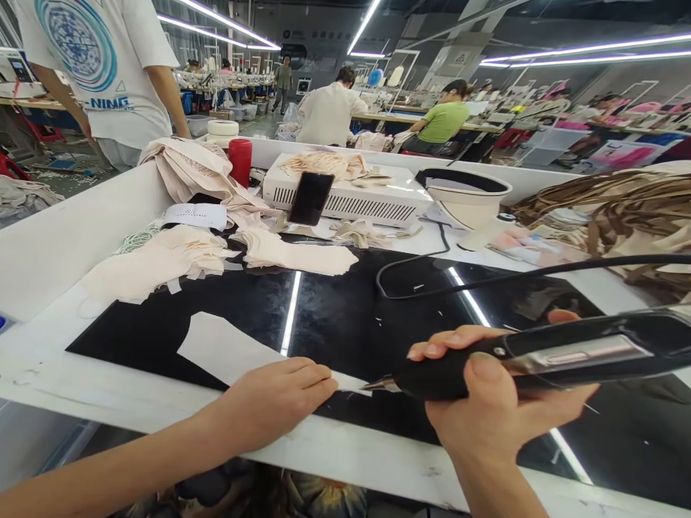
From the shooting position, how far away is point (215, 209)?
0.446 meters

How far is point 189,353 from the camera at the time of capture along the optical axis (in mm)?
248

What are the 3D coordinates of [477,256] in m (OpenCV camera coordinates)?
(0.287, -0.009, 0.713)

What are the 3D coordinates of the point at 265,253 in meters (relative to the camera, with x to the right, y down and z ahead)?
(-0.138, -0.013, 0.406)

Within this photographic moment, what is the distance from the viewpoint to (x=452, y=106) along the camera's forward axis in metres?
2.461

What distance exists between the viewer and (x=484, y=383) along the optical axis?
0.187m

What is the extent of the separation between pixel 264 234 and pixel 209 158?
0.927 feet

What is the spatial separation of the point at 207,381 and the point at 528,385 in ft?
0.916

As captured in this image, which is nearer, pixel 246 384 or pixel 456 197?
pixel 246 384

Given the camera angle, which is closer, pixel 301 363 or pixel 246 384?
pixel 246 384

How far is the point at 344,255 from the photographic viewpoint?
51.9 cm

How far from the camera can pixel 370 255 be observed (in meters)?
0.560

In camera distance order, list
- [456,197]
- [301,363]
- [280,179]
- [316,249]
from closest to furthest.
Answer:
[301,363] → [316,249] → [280,179] → [456,197]

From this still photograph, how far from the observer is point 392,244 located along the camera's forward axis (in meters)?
0.630

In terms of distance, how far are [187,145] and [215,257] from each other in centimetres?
36.3

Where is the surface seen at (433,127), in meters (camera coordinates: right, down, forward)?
(0.729, -1.584, 2.558)

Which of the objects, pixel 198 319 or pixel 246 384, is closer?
pixel 246 384

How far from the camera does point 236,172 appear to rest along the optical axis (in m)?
0.588

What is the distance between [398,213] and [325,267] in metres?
0.311

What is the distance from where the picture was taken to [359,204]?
24.37 inches

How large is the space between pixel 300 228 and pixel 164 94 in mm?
858

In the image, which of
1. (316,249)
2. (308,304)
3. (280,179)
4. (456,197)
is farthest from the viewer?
(456,197)

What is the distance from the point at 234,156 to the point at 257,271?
0.440 meters
